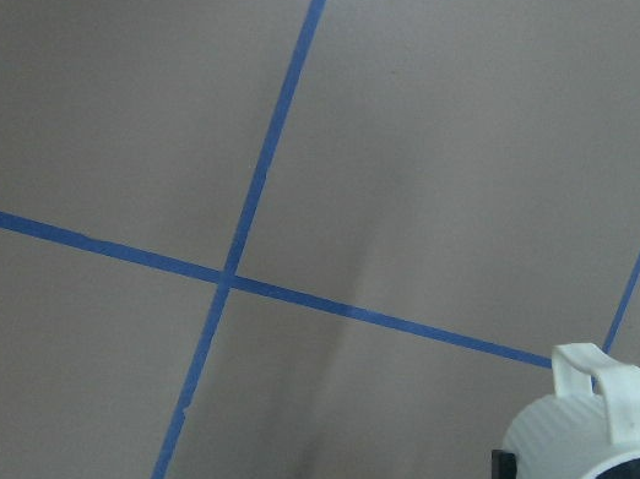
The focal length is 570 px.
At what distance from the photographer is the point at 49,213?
359 mm

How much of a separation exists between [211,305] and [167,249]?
0.173ft

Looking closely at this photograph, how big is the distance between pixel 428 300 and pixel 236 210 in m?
0.184

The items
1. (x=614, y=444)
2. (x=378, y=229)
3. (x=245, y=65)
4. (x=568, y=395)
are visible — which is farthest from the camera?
(x=378, y=229)

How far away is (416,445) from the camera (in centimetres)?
50.5

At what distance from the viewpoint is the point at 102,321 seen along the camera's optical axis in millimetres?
383

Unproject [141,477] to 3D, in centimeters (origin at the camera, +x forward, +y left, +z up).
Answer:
(41.3, 13.1, -17.4)

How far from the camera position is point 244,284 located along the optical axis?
16.44 inches

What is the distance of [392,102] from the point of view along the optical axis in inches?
17.20

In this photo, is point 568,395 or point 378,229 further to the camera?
point 378,229

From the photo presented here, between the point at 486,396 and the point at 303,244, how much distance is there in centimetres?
23.5

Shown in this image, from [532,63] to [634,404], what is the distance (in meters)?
0.335

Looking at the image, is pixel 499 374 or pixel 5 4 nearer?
pixel 5 4

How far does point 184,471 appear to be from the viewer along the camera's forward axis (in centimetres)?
42.5

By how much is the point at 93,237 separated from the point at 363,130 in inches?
8.20

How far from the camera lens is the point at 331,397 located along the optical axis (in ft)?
1.519

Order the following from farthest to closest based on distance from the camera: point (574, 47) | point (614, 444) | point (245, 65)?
1. point (574, 47)
2. point (245, 65)
3. point (614, 444)

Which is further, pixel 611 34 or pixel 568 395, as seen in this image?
pixel 611 34

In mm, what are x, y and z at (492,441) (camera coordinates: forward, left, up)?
(538, -160, -189)

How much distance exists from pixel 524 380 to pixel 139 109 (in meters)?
0.414

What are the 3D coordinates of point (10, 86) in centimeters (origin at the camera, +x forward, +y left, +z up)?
(33.7, 18.7, 9.3)

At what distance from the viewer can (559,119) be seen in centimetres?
50.0

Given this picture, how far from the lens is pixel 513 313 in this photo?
520mm
